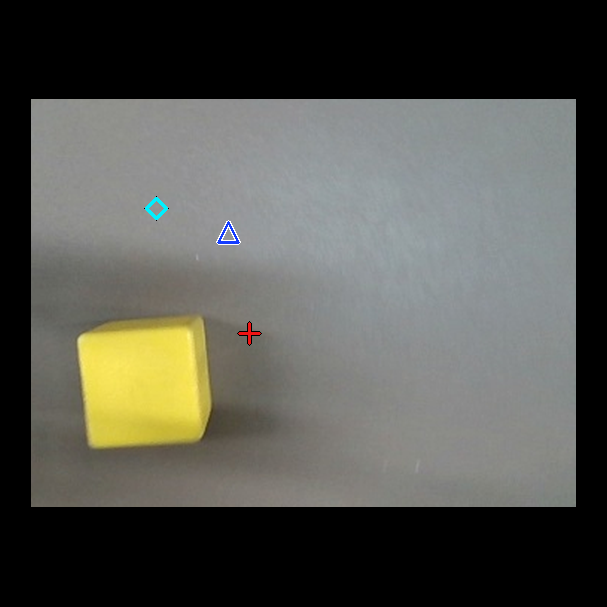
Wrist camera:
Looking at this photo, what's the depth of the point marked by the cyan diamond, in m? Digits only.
0.276
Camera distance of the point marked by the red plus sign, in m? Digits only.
0.283
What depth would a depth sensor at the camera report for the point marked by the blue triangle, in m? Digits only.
0.279
